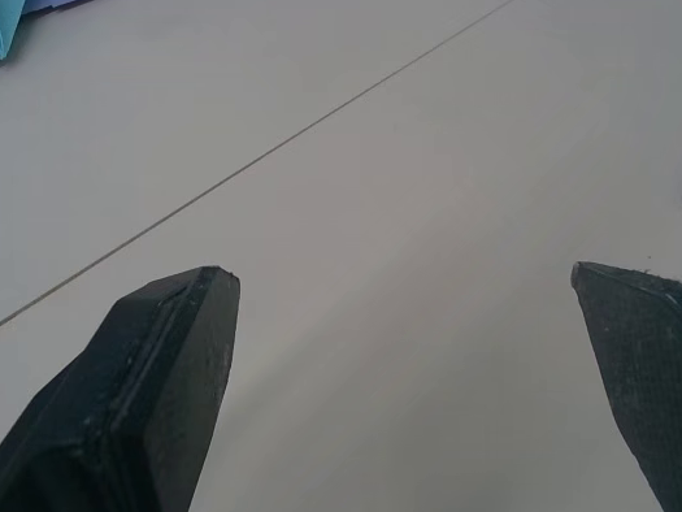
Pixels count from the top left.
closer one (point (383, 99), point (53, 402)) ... point (53, 402)
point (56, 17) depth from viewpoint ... 352 millimeters
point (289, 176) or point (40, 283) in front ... point (40, 283)
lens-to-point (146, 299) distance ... 76 millimeters
